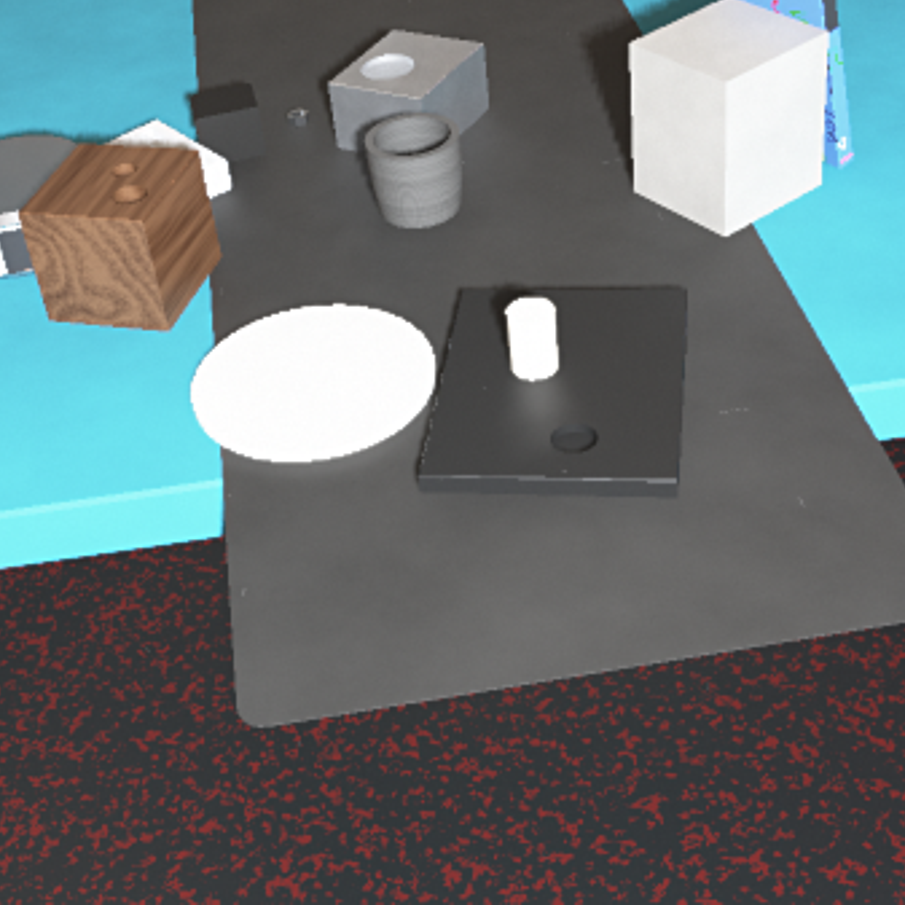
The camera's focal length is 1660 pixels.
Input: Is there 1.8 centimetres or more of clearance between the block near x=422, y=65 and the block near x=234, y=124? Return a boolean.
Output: true
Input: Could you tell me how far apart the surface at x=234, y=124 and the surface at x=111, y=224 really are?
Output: 15.4 centimetres
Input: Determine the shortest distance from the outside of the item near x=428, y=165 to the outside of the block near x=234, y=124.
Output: 8.2 centimetres
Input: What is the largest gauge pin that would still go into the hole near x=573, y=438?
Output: 1.8 centimetres
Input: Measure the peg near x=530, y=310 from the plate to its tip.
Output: 2.7 centimetres
